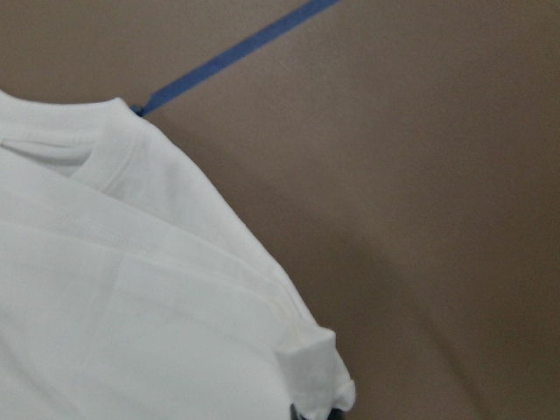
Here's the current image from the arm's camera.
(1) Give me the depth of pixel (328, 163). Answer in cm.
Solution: 22.5
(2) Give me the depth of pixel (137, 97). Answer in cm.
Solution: 24.4
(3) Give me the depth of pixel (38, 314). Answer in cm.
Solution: 23.1
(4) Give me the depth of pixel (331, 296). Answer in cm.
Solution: 21.6
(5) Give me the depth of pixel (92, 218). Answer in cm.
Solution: 23.2
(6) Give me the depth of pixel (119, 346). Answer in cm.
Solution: 22.3
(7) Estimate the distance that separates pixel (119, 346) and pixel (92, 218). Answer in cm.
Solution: 7.3
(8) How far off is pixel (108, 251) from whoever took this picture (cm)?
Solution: 22.9
